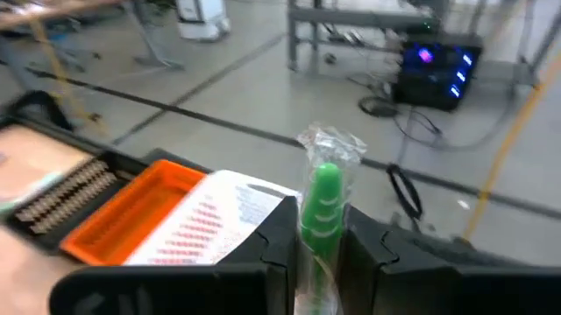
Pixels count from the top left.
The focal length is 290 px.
<question>which one is more distant the green toothbrush @ 323,197 or pixel 277,20</question>
<answer>pixel 277,20</answer>
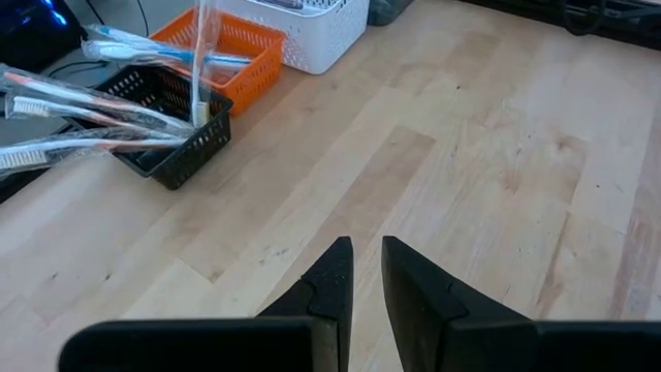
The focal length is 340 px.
<question>which one is more distant pixel 76,14 or the black bin @ 177,146</question>
<answer>pixel 76,14</answer>
